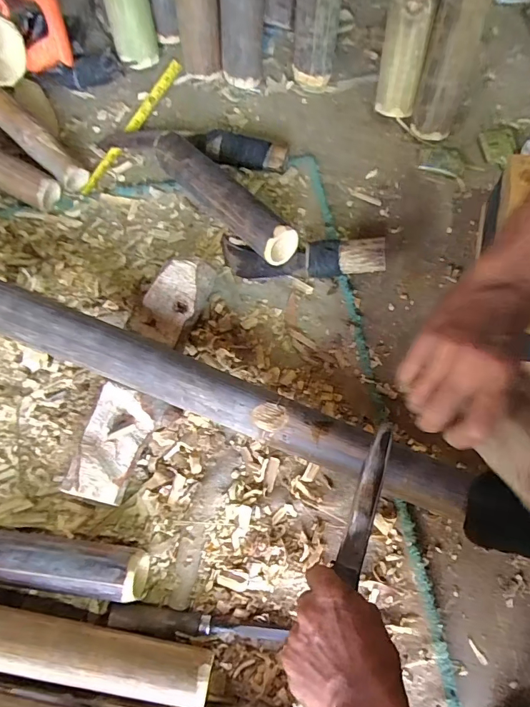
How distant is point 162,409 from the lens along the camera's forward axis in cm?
54.0

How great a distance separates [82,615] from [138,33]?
2.751 ft

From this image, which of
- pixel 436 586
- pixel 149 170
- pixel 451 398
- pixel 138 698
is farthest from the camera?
pixel 149 170

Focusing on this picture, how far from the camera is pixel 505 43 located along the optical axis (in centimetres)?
76.0

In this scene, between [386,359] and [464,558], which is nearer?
[464,558]

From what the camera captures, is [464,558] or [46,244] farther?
[46,244]

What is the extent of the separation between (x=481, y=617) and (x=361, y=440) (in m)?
0.26

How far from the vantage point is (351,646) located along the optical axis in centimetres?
31.0

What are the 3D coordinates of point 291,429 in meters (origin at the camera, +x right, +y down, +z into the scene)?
(0.032, 0.087, 0.466)

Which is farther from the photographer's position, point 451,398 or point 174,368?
point 174,368

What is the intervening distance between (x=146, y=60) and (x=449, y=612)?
3.064 feet

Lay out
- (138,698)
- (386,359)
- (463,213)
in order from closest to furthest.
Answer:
(138,698)
(386,359)
(463,213)

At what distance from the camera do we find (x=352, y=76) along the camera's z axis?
2.539 ft

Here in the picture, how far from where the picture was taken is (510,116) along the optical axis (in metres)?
0.71

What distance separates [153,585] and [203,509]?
0.333 feet

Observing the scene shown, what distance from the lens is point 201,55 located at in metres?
0.76

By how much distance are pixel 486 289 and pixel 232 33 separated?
615 mm

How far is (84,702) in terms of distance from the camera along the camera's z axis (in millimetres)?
411

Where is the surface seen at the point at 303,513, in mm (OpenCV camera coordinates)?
(49, 200, 505)

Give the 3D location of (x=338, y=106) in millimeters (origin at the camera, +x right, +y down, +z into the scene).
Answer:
(129, -396, 754)

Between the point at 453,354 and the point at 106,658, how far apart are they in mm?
441

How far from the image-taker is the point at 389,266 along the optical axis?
631 millimetres

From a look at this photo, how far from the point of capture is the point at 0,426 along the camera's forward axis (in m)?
0.58
